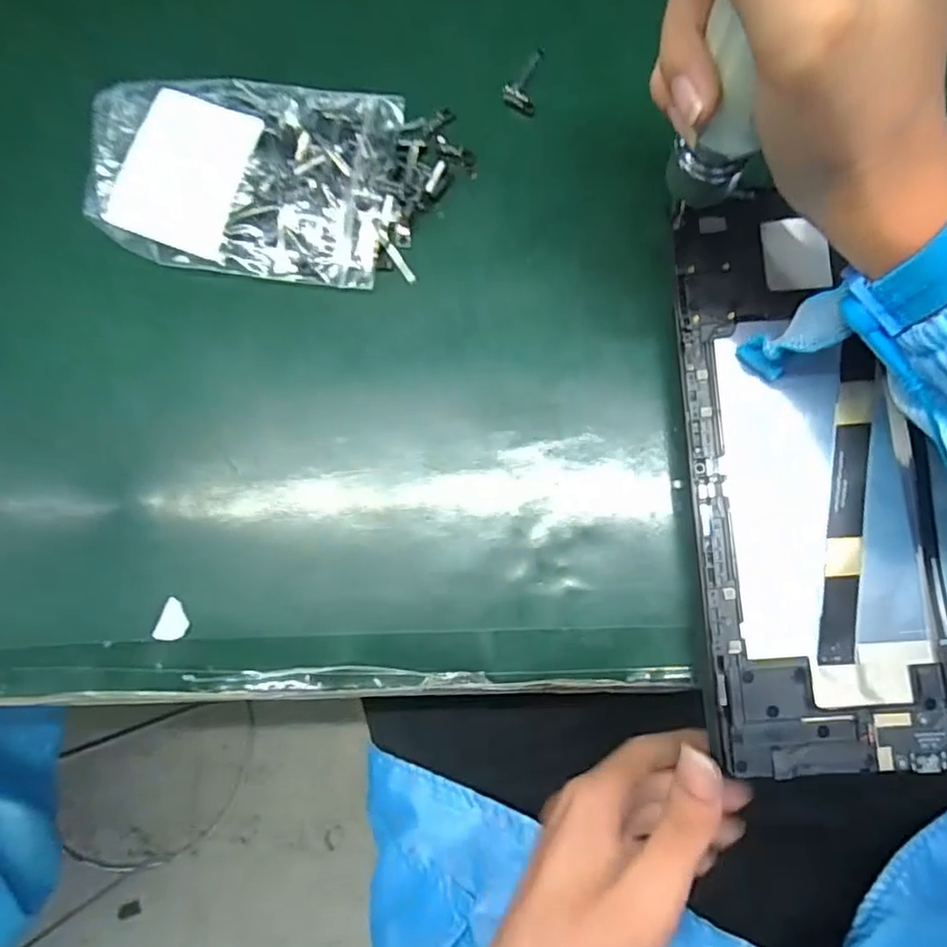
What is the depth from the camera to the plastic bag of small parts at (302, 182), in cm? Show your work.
Opposite edges: (90, 128), (474, 168)
Physical span across the view ≈ 18.0 cm
Span in pixels = √((474 - 90)² + (168 - 128)²) = 386 px
Focal length ≈ 660 px
Depth = focal length · physical span / span in pixels = 660 · 18.0 / 386 = 30.8 cm
